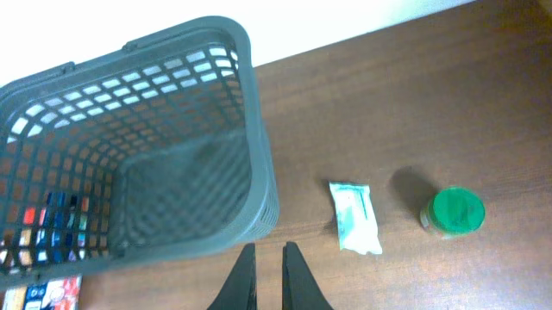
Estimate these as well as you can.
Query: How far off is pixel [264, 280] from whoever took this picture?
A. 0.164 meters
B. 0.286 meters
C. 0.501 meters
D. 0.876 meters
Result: C
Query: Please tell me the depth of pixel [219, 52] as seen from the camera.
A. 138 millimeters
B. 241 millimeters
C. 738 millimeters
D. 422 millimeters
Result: D
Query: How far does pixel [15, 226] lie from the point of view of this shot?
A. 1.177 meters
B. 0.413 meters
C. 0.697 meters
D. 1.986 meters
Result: B
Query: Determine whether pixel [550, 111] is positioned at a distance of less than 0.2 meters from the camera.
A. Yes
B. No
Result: B
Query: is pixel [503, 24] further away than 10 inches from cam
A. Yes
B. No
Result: A
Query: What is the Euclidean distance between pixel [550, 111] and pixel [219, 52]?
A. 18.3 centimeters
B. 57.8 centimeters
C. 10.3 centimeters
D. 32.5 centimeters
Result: B
